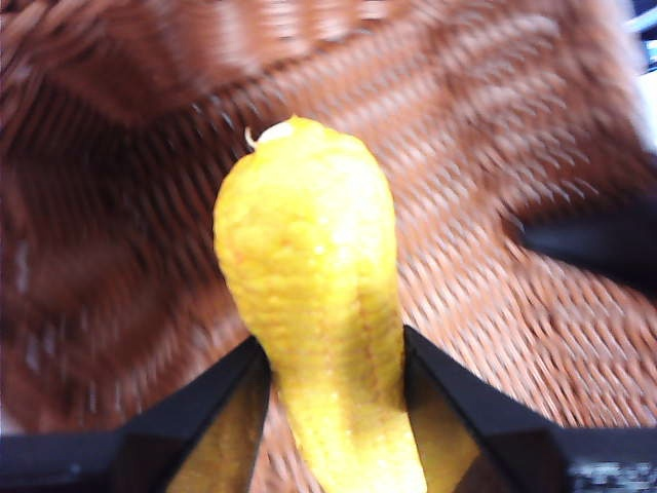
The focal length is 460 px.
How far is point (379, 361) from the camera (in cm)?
13.3
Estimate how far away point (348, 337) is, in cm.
12.7
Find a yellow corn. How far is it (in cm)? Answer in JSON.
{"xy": [306, 245], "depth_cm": 11.4}
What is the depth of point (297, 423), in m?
0.14
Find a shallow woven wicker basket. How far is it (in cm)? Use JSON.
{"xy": [92, 189], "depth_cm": 19.0}
